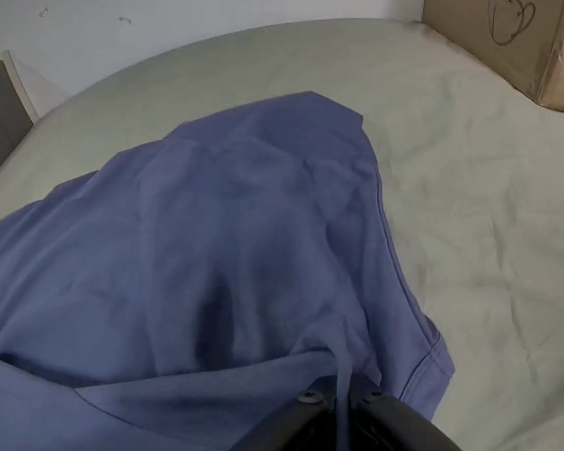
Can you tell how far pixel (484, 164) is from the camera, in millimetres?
approximately 192 millimetres

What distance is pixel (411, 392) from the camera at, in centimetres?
approximately 9.6 centimetres

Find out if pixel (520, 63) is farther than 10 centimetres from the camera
yes

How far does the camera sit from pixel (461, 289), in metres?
approximately 0.131 metres

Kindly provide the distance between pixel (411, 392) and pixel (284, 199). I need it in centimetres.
approximately 13.0 centimetres

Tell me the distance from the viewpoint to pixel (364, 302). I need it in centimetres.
approximately 12.9 centimetres

